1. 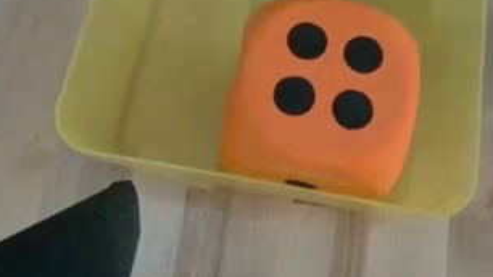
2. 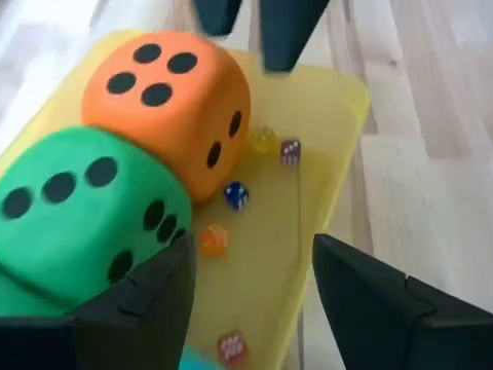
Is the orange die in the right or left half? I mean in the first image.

Right

